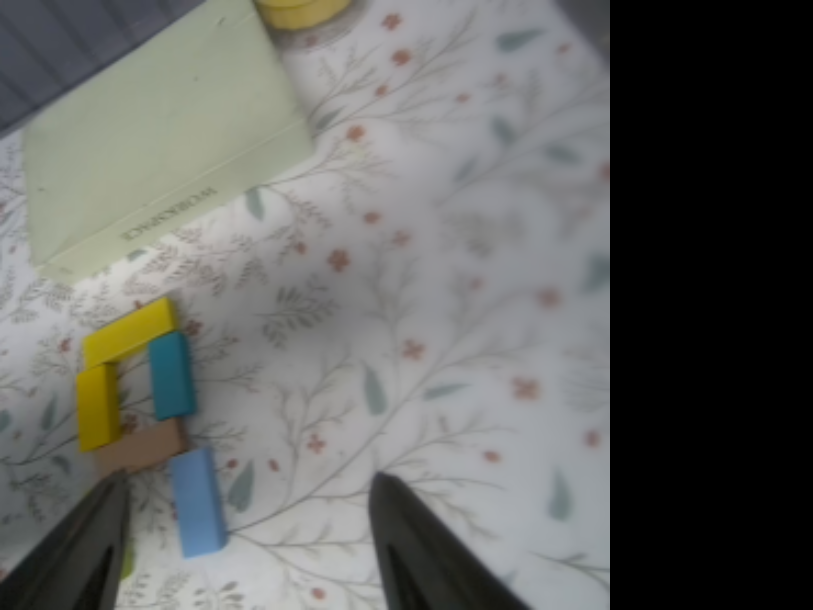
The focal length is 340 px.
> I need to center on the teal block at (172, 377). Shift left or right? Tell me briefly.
Left, that's it.
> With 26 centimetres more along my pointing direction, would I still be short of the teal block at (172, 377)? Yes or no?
No
